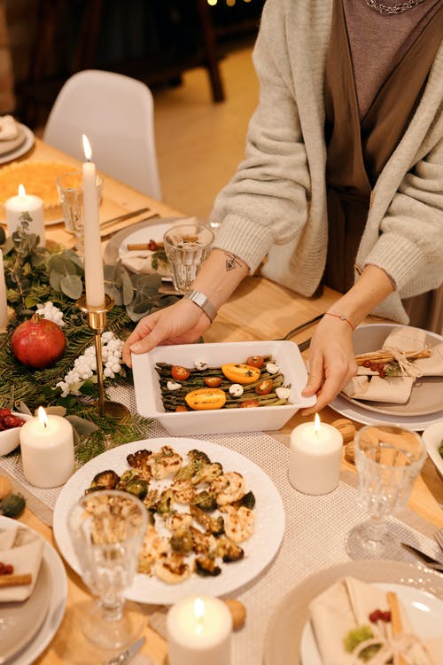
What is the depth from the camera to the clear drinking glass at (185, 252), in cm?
155.3
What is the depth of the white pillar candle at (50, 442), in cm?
115.8
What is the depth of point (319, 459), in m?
1.170
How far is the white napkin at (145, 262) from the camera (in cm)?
171.5
